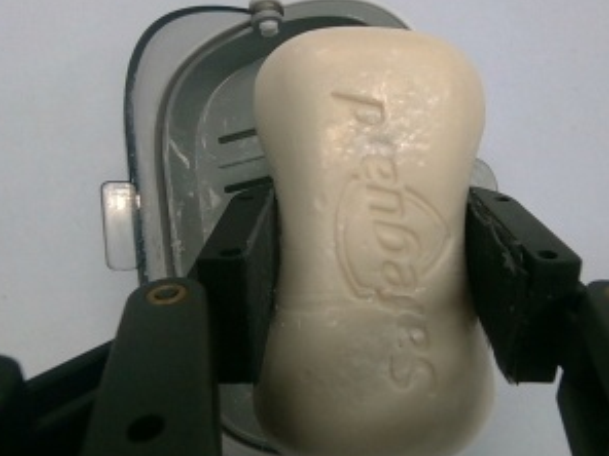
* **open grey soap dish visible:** yes
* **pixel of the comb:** no comb visible
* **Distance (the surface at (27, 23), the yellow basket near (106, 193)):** can't see any yellow basket
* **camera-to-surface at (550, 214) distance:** 16.4 cm
